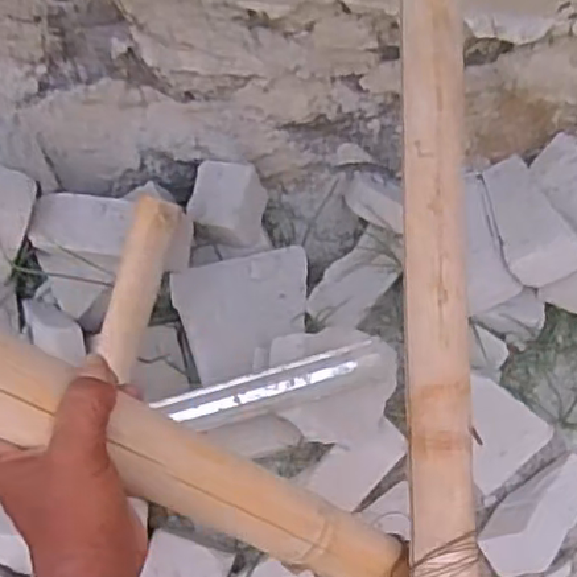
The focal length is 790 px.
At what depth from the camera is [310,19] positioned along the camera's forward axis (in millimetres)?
993

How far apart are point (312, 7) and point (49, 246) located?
47.0 centimetres

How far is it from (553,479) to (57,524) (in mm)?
915

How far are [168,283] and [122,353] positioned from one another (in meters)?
0.170

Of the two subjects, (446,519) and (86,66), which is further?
(86,66)

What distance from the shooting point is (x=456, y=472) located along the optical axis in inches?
21.10

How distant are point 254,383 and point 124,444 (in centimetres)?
62.1

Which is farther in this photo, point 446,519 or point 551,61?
point 551,61

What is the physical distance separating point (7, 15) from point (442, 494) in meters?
0.772

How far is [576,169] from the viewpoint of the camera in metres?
1.109

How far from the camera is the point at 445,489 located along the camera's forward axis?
53.0 cm

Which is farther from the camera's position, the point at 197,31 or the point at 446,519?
the point at 197,31

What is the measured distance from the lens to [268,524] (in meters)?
0.486

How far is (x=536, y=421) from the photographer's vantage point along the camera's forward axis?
112.0 centimetres

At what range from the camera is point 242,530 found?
18.83 inches

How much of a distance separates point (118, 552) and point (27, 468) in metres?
0.062

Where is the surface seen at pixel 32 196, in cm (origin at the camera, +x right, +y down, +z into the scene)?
(-31.9, -10.6, 113.3)

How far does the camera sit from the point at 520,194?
1145 millimetres

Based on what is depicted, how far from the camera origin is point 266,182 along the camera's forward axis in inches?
49.88

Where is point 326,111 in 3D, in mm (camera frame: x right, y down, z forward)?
(60, -230, 1139)

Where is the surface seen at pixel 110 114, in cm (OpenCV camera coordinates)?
(-22.3, -21.6, 115.9)
